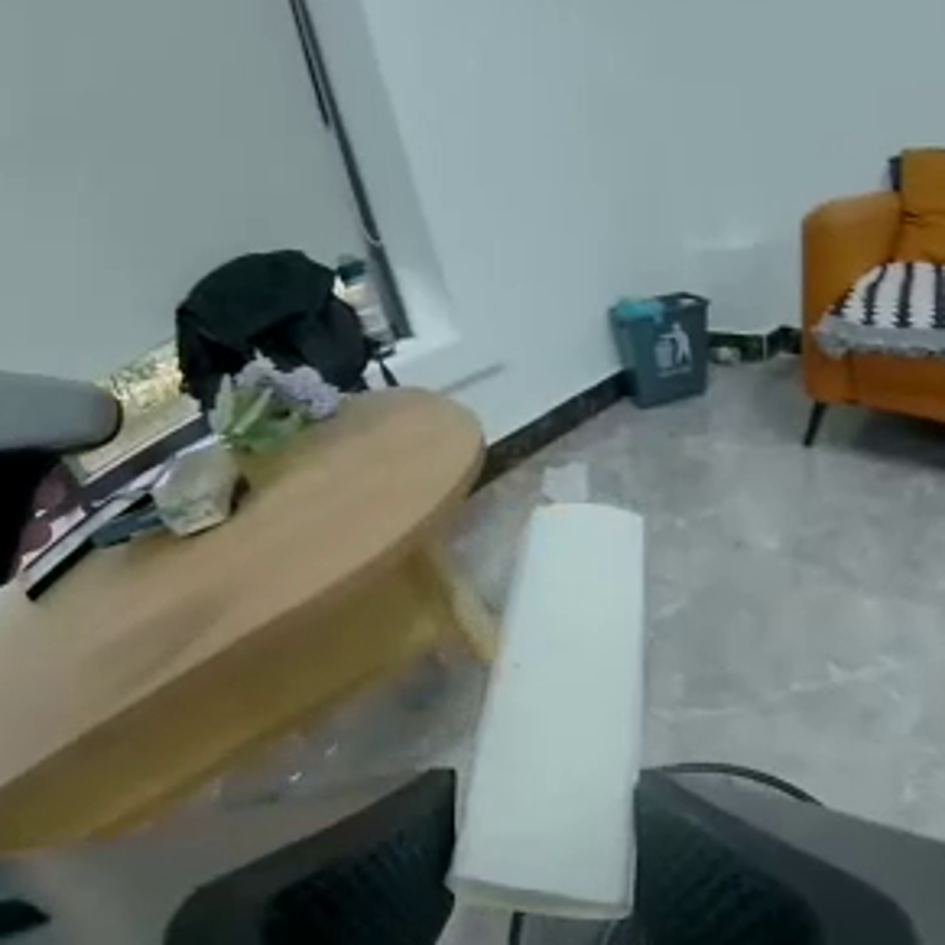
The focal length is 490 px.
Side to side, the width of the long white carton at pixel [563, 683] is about 1.3 inches.
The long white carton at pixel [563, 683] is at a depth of 4.0 inches.
